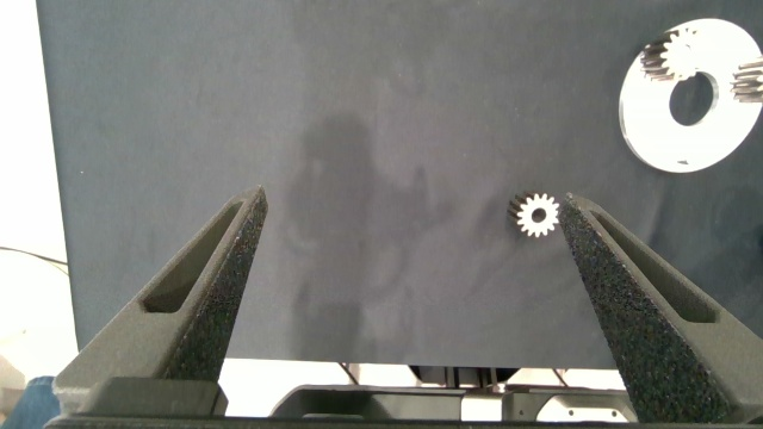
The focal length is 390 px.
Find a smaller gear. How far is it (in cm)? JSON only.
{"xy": [533, 209], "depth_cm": 36.3}
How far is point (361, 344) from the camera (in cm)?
40.9
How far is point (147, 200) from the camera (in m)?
0.36
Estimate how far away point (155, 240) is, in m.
0.37
